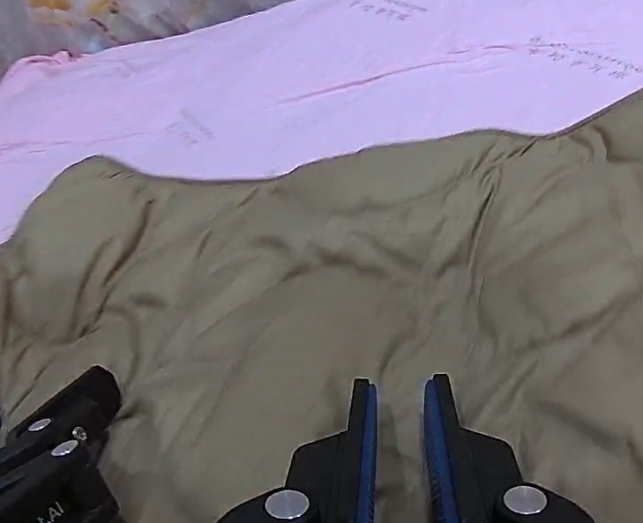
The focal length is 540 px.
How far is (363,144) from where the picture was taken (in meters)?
0.356

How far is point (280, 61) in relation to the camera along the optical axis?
0.511 metres

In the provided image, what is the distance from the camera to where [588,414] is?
10.6 cm

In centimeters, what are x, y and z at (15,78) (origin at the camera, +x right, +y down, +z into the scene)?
(-51.7, -29.9, 76.9)

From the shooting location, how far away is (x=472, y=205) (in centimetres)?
17.0

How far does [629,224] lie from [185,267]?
155 mm

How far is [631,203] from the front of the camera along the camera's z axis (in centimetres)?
14.1

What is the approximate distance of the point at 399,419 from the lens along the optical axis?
0.412 ft

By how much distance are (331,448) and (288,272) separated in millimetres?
90

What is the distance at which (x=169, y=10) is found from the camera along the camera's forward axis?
2.293ft

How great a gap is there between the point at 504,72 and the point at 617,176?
233 millimetres

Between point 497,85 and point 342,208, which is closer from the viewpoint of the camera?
point 342,208

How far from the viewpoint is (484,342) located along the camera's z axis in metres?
0.134

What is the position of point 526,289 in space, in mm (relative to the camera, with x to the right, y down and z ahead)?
(54, 8, 137)

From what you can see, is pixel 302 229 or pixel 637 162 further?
pixel 302 229

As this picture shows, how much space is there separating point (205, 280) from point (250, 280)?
0.071ft

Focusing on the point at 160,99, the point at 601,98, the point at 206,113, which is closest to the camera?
the point at 601,98

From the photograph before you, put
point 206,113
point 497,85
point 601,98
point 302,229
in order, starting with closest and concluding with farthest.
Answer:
point 302,229, point 601,98, point 497,85, point 206,113

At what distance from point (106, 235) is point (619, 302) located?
0.210 meters

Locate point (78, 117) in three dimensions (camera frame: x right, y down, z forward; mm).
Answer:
(-290, -167, 585)

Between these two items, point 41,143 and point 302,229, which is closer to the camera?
point 302,229

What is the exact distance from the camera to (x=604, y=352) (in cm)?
11.5

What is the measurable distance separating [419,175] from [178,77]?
1.570 ft
